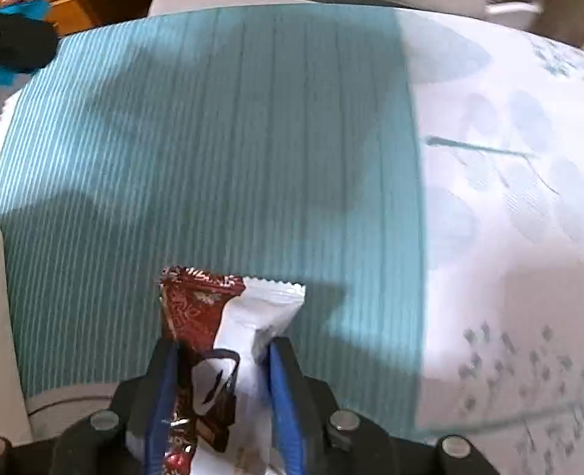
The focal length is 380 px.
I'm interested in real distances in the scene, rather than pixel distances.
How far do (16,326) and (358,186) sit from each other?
0.175 meters

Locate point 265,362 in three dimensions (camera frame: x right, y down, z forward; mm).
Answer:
(-8, 39, 114)

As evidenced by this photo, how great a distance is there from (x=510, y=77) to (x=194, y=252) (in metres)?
0.194

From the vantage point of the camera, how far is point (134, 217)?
0.157 m

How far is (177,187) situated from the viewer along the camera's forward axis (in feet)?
0.526

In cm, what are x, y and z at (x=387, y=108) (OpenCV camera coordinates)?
(4.7, -6.0, 16.8)

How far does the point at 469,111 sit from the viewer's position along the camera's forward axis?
0.168m

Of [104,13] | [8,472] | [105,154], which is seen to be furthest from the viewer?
[104,13]

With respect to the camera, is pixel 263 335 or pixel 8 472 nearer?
pixel 8 472

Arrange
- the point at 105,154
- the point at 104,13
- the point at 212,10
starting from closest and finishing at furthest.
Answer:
the point at 105,154 < the point at 212,10 < the point at 104,13

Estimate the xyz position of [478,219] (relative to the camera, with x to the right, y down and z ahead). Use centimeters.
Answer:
(8.4, -0.9, 15.5)

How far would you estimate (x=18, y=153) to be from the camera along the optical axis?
0.555 ft

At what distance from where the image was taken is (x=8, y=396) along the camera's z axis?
4.67 inches

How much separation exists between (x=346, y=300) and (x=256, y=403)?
56 millimetres

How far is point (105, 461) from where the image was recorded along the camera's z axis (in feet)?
0.205

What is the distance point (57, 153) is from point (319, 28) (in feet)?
0.510

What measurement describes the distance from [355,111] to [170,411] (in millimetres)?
145

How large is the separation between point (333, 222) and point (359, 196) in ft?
0.053

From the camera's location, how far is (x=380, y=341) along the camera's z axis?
144 millimetres

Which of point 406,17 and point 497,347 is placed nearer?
point 497,347

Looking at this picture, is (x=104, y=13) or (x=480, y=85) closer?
(x=480, y=85)

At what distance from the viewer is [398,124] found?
0.546ft

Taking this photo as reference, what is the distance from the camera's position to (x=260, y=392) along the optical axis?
0.111 metres
